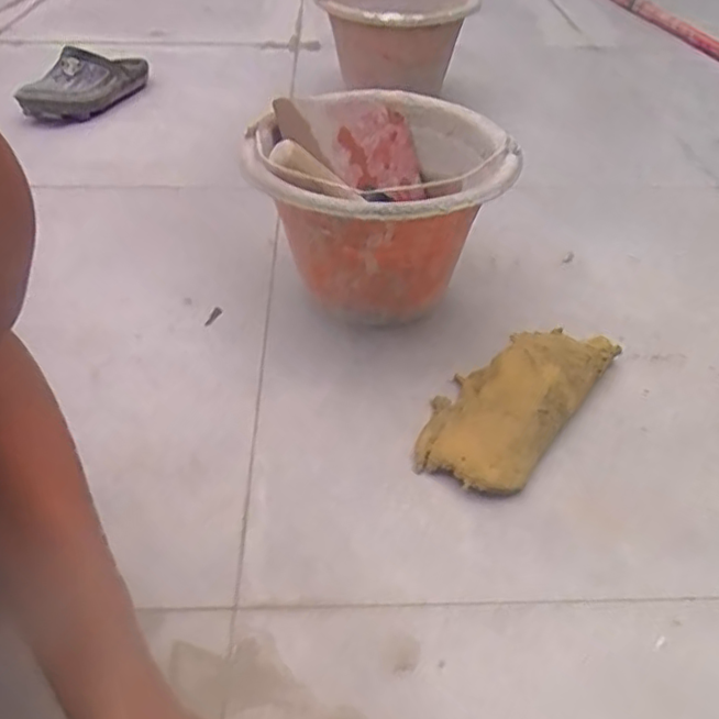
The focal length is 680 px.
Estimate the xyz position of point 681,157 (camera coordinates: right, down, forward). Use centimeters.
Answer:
(46.5, -29.2, 99.0)

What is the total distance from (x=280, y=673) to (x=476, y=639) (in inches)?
4.98

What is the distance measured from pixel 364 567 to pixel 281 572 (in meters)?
0.057

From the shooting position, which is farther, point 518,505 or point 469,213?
point 469,213

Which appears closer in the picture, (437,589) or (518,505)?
(437,589)

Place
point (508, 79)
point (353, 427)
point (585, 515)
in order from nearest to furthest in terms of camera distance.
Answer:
point (585, 515) < point (353, 427) < point (508, 79)

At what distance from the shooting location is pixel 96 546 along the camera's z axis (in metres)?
0.347

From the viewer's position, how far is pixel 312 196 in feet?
1.795

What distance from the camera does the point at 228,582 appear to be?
1.535ft

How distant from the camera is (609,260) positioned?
778 mm

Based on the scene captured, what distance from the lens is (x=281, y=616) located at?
45.0cm

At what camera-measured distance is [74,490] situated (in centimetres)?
36.2

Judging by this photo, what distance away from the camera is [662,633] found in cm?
44.5

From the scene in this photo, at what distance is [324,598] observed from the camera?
18.18 inches

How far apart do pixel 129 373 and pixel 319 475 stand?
0.705ft

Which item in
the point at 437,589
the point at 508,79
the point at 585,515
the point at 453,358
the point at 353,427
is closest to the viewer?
the point at 437,589

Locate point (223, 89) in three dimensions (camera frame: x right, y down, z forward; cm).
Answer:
(-23.2, -46.2, 117.0)

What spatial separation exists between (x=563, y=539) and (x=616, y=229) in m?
0.463

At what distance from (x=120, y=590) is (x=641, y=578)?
0.347 meters

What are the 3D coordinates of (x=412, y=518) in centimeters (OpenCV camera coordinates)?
(4.0, 11.9, 51.1)

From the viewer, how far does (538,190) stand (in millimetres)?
870

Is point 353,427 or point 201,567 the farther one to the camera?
point 353,427

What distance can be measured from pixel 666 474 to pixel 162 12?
1.363m
